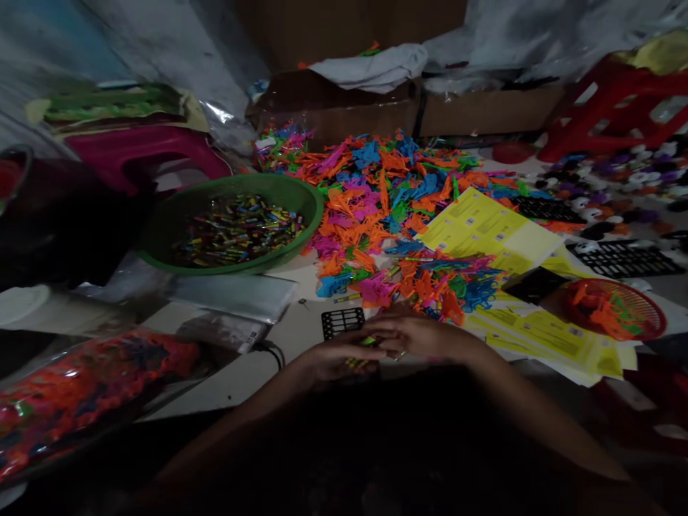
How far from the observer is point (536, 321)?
40.6 cm

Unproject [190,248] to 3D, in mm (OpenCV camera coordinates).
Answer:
(-324, -27, 497)

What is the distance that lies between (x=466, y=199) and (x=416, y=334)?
17.00 inches

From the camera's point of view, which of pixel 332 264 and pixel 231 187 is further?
pixel 231 187

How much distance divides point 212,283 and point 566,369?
711 mm

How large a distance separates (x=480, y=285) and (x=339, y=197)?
38.7cm

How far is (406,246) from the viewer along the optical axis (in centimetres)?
50.8

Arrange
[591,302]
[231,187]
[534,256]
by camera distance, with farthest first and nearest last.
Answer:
[231,187]
[534,256]
[591,302]

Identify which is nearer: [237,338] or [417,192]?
[237,338]

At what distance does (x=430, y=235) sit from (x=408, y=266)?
0.409ft

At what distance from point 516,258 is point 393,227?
0.29m

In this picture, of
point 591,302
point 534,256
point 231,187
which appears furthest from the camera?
point 231,187

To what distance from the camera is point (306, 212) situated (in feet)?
1.87

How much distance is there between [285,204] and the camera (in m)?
0.60

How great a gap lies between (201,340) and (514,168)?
109.4cm

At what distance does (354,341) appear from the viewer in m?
0.33

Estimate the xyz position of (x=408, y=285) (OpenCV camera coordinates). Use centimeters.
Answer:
(12.8, 7.2, 44.4)

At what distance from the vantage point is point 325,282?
48.4cm

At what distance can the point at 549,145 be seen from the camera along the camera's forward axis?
746mm

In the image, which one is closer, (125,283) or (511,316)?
(511,316)

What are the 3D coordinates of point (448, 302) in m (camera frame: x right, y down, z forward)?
(0.186, 0.105, 0.395)

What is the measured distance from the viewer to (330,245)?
546 millimetres

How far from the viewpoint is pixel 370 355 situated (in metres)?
0.29
